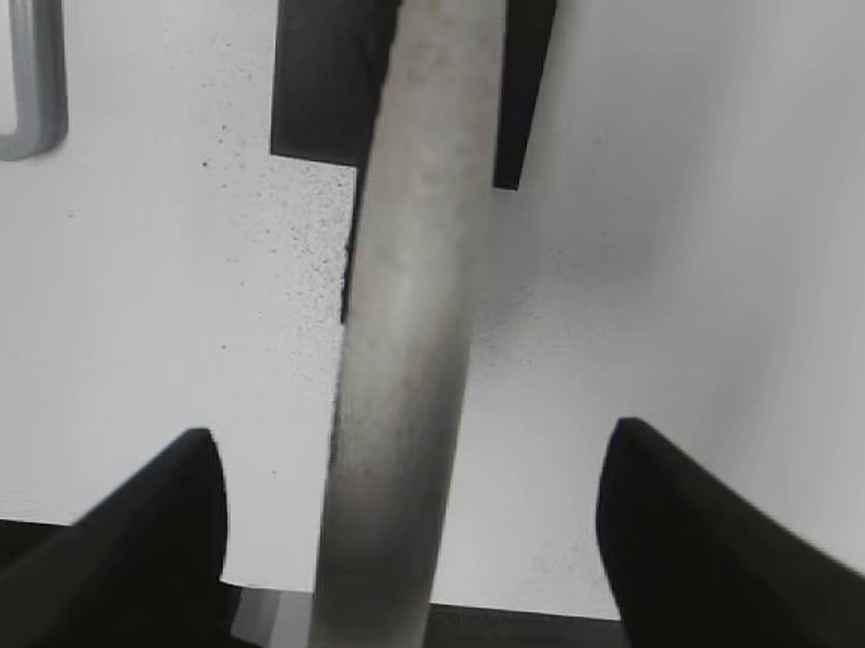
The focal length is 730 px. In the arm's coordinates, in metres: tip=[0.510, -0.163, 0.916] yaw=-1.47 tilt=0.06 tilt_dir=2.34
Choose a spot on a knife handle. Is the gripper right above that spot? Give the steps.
Knife handle: at (400, 344)
Going straight down, the gripper lands at: (418, 485)
Error right in the picture ≈ -0.002 m
Error up in the picture ≈ 0.030 m
Picture right, in the arm's axes = (cos(yaw), sin(yaw)) = (cos(-1.47), sin(-1.47)) = (0.101, -0.995)
Picture up, in the arm's axes = (-sin(yaw), cos(yaw)) = (0.995, 0.101)
Move = error right × picture right + error up × picture up = -0.002 × (0.101, -0.995) + 0.030 × (0.995, 0.101) = (0.030, 0.005) m
Target = tip + move = (0.510, -0.163) + (0.030, 0.005) = (0.540, -0.158) m
Length of the move = √(0.030² + 0.005²) = 0.030 m
Lined up (within 0.02 m)? 0.030 ≥ 0.02, so no
